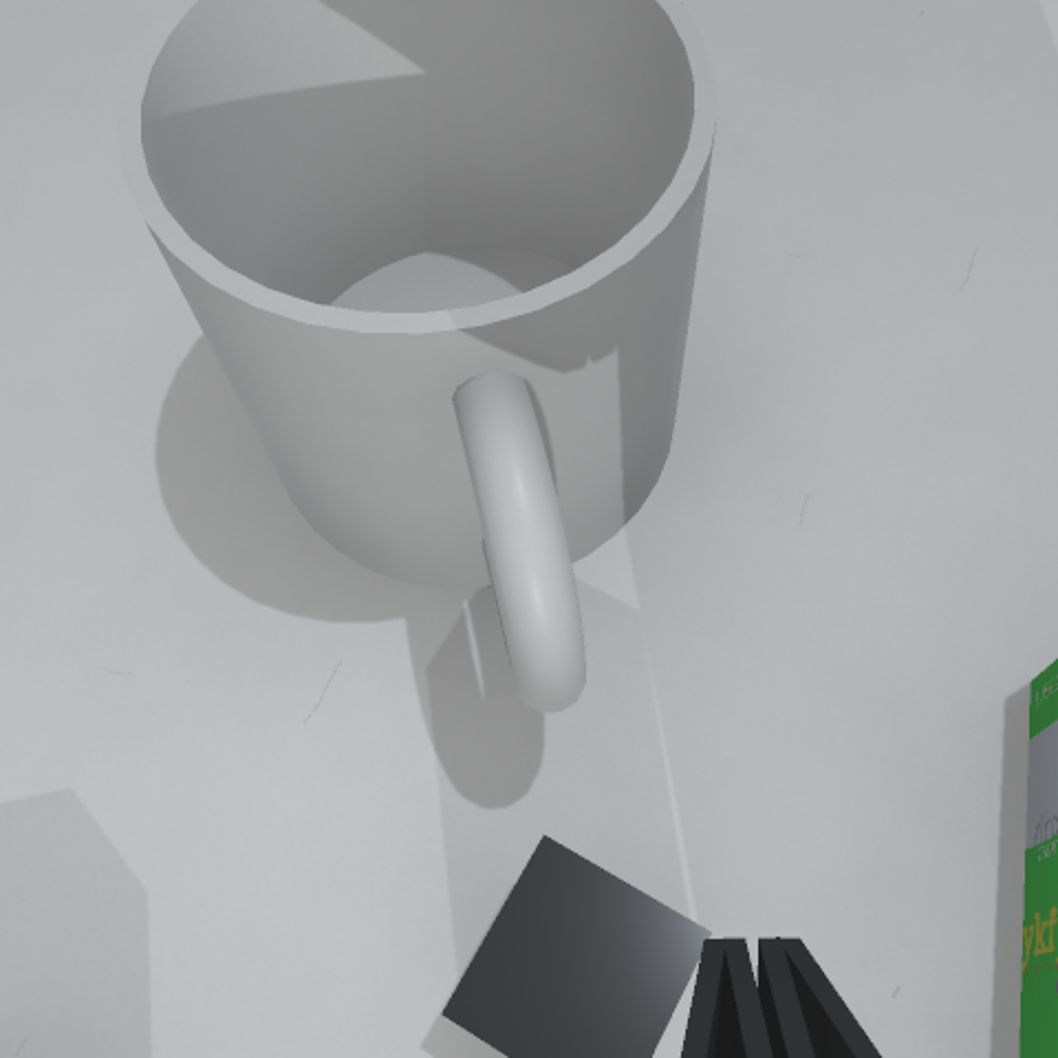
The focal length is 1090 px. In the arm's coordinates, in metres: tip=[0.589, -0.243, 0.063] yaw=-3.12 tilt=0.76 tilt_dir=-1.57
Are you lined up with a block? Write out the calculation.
Block: at (576, 964)
Spot straight below the gripper: (662, 1032)
Error right in the picture ≈ -0.013 m
Error up in the picture ≈ 0.008 m
Picture right, in the arm's axes = (cos(yaw), sin(yaw)) = (cos(-3.12), sin(-3.12)) = (-1.000, -0.022)
Picture up, in the arm's axes = (-sin(yaw), cos(yaw)) = (0.022, -1.000)
Move = error right × picture right + error up × picture up = -0.013 × (-1.000, -0.022) + 0.008 × (0.022, -1.000) = (0.013, -0.008) m
Goal = tip + move = (0.589, -0.243) + (0.013, -0.008) = (0.602, -0.251) m
Distance to move = √(0.013² + (-0.008)²) = 0.015 m
Lined up (within 0.02 m)? 0.015 < 0.02, so yes
